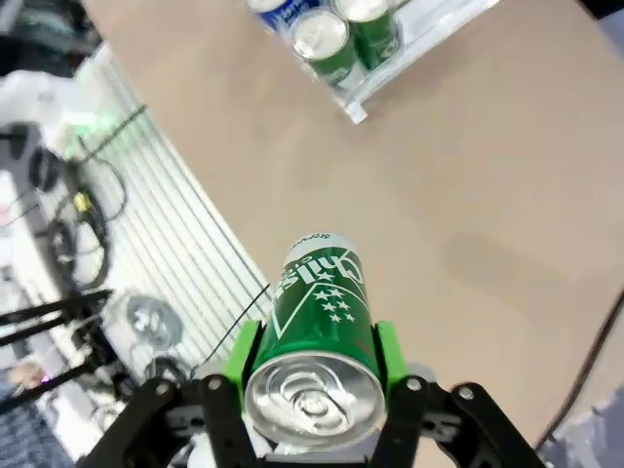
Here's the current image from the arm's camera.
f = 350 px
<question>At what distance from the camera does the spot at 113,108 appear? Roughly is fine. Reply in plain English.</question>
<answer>27 inches or so.</answer>
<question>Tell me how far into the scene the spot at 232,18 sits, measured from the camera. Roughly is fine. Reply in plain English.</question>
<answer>I'd estimate 17 inches.</answer>
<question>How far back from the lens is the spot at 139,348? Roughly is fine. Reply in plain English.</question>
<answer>Its depth is about 29 inches.</answer>
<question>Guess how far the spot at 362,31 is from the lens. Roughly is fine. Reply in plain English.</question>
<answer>Close to 11 inches.</answer>
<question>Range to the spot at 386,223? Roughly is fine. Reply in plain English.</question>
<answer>Roughly 16 inches.</answer>
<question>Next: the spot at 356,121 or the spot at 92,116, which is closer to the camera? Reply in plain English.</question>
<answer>Looks like the spot at 356,121.</answer>
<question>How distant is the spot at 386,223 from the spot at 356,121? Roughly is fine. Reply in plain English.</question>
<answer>Just about 5 inches.</answer>
